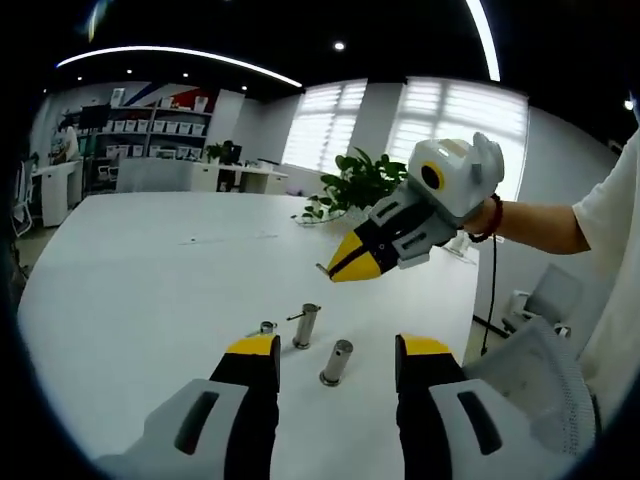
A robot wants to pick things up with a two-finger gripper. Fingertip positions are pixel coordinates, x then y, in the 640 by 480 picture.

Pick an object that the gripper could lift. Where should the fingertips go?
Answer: [[279, 332], [320, 321]]

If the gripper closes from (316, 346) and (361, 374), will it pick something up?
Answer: Yes

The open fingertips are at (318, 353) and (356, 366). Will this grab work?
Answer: Yes

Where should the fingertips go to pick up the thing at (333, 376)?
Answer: [[312, 356], [359, 367]]

